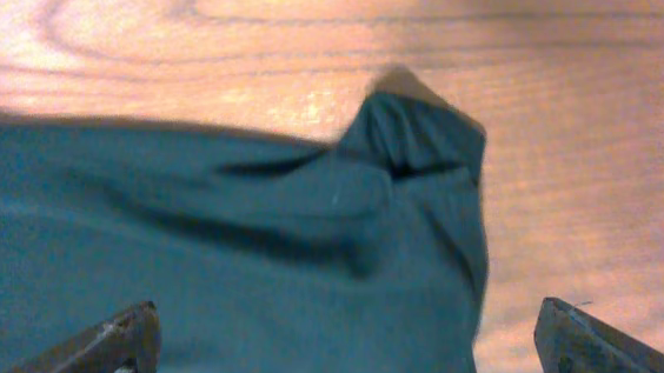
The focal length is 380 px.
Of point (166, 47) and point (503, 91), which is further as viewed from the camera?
point (166, 47)

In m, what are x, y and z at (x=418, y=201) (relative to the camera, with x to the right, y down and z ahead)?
(0.055, 0.010, 0.239)

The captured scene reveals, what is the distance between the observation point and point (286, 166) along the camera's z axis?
0.834 ft

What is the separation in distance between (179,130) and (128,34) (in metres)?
0.07

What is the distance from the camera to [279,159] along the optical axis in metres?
0.26

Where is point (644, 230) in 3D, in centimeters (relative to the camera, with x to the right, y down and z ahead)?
(18.4, 2.6, 21.6)

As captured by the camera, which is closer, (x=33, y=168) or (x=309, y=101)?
(x=309, y=101)

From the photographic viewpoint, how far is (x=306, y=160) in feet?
0.82

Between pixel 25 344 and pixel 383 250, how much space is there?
0.977 feet

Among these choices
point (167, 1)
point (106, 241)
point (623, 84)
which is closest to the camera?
point (623, 84)

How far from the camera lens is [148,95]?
0.881ft

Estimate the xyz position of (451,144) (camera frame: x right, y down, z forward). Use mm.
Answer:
(73, -26, 232)

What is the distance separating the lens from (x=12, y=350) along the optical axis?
1.025 ft

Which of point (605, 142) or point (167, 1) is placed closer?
point (605, 142)

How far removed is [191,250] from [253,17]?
164mm

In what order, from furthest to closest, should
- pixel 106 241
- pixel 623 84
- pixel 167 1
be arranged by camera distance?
pixel 106 241, pixel 167 1, pixel 623 84

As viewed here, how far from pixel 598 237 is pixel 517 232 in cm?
4.6

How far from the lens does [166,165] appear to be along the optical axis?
0.27 metres

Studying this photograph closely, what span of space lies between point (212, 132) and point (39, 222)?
160mm

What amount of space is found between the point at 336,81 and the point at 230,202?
0.11 m

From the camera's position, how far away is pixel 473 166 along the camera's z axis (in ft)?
0.76

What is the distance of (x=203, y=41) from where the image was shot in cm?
25.7

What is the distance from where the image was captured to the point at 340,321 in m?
0.26
